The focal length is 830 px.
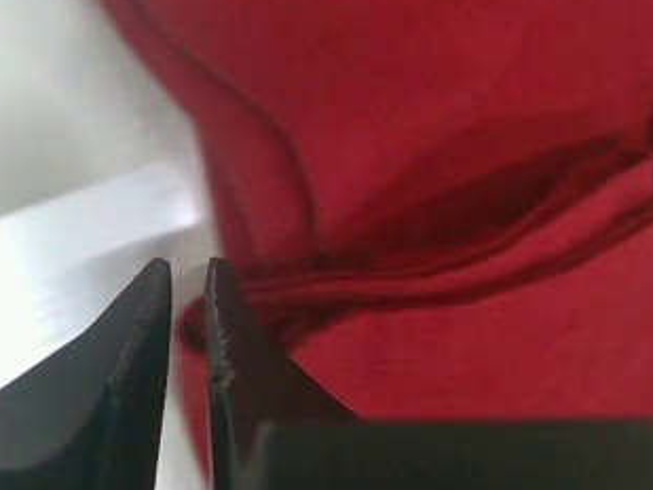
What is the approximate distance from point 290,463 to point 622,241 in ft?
0.622

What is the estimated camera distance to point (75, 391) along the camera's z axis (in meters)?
0.086

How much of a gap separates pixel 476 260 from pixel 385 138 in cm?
3.6

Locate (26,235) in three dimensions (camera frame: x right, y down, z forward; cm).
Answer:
(-6.0, -0.2, 16.0)

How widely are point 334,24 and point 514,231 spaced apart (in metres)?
0.066

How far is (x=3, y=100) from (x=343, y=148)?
68 millimetres

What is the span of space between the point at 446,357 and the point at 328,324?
0.033 metres

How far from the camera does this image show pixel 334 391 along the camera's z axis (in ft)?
0.614

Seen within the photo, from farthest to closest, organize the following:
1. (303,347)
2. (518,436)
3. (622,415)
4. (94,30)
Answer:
1. (622,415)
2. (303,347)
3. (94,30)
4. (518,436)

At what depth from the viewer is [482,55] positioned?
0.603 ft

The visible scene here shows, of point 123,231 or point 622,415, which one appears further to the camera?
point 622,415

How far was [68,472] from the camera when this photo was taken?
0.053 metres

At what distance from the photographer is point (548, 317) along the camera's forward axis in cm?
20.8

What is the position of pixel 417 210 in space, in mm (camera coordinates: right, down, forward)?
(20, -8, 195)

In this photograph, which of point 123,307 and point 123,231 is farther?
point 123,231

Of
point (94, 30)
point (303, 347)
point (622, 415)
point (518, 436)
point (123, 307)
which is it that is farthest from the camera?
point (622, 415)

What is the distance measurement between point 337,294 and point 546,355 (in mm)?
63

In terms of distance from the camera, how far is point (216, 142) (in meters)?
0.168

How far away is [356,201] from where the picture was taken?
18.3 centimetres

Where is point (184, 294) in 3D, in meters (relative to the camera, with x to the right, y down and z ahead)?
(-0.031, 0.011, 0.183)

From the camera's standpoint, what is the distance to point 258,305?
17.9 centimetres

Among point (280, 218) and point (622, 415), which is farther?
point (622, 415)

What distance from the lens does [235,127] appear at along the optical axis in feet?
0.551
